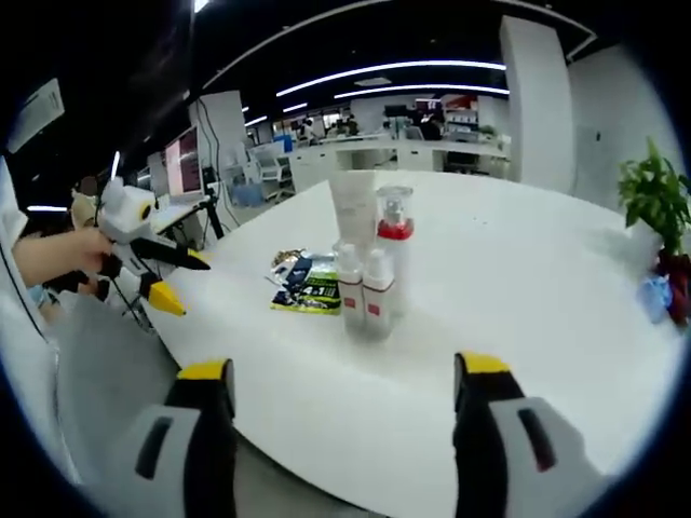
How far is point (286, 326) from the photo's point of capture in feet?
1.010

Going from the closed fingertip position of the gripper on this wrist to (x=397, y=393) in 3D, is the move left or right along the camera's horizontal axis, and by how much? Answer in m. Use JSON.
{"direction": "right", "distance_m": 0.046}

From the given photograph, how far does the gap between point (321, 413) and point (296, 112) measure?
19.693 feet

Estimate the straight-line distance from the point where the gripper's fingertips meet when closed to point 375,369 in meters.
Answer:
0.129

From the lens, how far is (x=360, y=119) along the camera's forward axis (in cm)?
492.8

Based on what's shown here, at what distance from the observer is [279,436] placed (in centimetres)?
17.0

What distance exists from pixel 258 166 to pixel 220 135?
1.538 meters

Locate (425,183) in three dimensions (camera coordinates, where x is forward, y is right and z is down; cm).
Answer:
(83.1, 33.0, -29.5)

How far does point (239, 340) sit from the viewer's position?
0.951ft

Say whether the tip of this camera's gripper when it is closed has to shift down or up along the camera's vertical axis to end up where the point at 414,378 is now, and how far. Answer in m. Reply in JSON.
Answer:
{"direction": "down", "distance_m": 0.076}

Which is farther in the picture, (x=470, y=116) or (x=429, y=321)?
(x=470, y=116)

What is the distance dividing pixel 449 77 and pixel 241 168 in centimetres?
509.7

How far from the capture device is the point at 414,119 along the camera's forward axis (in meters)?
3.997

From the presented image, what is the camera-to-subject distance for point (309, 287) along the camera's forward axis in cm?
37.2

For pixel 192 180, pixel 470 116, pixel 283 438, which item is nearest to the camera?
pixel 283 438

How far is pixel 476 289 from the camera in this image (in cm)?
30.9

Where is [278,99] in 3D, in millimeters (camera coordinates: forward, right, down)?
(4389, -1598, -3862)

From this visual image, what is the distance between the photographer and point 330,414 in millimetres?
190

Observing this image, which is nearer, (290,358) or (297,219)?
(290,358)

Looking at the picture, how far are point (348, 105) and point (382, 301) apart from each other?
5.888m

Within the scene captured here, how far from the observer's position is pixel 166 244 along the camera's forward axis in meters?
0.261

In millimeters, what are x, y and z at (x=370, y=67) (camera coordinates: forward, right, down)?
(3527, 584, -4050)

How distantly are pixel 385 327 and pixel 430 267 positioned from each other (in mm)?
171

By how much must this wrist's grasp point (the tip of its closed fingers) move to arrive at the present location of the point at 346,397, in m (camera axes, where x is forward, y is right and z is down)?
(0.079, -0.009, 0.093)

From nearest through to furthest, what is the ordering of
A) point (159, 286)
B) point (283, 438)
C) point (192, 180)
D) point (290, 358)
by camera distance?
point (283, 438), point (159, 286), point (290, 358), point (192, 180)

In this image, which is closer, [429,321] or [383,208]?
[383,208]

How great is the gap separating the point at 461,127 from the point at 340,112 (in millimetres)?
2930
